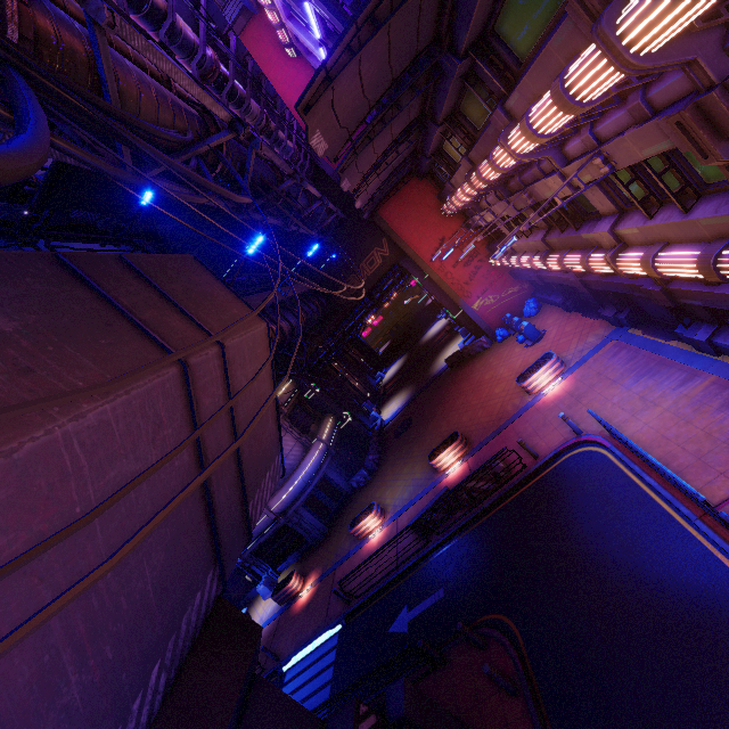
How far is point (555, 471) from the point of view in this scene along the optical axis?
1352cm

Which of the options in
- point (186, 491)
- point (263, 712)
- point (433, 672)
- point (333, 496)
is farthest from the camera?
point (333, 496)

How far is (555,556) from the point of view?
36.3ft

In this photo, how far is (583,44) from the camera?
6469mm

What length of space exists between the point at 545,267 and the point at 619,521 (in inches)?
422

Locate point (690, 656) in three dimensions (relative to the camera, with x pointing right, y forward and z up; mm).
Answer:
(6498, 7258, -5818)

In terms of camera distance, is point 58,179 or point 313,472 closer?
point 58,179

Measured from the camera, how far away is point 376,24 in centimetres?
650

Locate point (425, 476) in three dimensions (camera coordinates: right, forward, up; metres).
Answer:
(3.40, 20.36, -6.27)

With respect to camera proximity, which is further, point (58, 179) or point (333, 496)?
point (333, 496)

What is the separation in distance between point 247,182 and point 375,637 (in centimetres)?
1700

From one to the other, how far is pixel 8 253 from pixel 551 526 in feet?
48.5

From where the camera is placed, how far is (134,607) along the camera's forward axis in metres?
5.03

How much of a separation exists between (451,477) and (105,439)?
16333mm

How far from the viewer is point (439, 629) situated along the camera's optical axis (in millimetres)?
12477

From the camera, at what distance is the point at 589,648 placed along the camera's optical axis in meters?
8.68

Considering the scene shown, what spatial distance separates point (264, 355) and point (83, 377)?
18.4ft

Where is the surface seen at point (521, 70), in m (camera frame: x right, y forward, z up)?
(3.93, 9.16, 7.40)

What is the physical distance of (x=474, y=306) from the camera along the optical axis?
2619cm

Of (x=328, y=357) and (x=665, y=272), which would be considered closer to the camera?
(x=665, y=272)

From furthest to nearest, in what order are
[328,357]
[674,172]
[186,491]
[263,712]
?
[328,357]
[674,172]
[263,712]
[186,491]

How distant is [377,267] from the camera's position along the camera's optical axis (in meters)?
27.8

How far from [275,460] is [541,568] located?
8.75m
